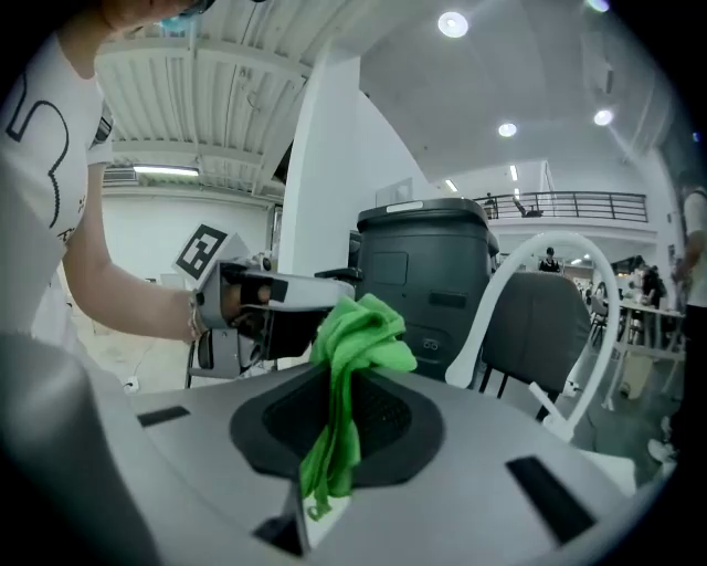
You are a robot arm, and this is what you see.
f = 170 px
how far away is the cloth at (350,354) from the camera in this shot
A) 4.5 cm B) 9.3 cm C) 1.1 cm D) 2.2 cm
B) 9.3 cm
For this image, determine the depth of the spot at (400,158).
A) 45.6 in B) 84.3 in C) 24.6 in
B) 84.3 in
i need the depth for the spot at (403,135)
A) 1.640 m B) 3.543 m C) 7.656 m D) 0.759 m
B) 3.543 m
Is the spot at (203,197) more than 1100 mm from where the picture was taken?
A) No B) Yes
B) Yes
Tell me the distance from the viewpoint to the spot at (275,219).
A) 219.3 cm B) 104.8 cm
A) 219.3 cm
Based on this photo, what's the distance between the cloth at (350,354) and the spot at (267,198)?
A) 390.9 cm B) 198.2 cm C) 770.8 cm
A) 390.9 cm
